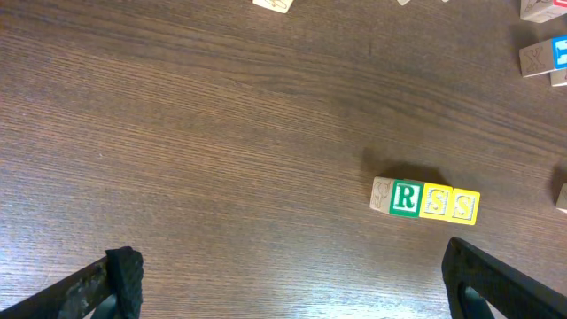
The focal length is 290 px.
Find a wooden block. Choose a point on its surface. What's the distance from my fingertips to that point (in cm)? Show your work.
Where the fingertips would meet: at (281, 261), depth ≈ 9.5 cm
Wooden block: at (383, 185), depth ≈ 25.1 cm
Forward = object depth − fingertip depth = 25.1 − 9.5 = 15.6 cm
Right of the fingertips ≈ 8.7 cm
Down from the fingertips ≈ -1.1 cm
Distance = √(forward² + right² + down²) = √(15.6² + 8.7² + (-1.1)²) = 17.9 cm
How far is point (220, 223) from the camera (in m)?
0.237
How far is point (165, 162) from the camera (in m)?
0.226
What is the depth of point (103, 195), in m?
0.216
